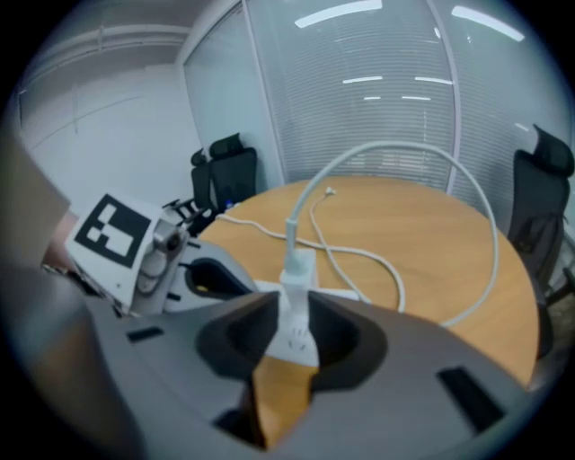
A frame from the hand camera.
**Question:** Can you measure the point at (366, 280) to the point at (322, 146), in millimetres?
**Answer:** They're about 802 millimetres apart.

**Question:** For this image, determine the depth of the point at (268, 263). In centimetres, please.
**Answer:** The point at (268, 263) sits about 25.4 centimetres away.

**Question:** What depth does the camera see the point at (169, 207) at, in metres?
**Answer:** Somewhere near 1.309 metres.

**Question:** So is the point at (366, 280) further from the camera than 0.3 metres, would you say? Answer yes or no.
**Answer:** no

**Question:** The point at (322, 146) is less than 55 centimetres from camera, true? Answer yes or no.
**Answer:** no

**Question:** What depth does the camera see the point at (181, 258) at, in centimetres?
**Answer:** I'd say 11.9 centimetres.

